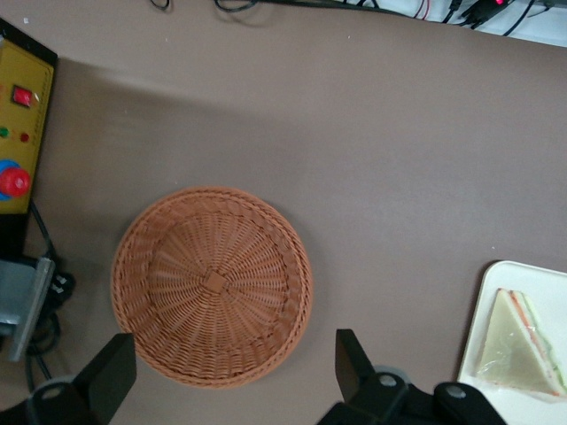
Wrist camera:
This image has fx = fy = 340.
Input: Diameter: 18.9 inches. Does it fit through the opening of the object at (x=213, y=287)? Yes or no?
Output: No
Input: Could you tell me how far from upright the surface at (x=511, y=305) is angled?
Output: 88°
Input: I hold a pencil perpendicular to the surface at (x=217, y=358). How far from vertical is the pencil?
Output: 49°
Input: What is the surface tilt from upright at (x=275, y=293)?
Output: 87°
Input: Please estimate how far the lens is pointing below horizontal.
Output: 88°
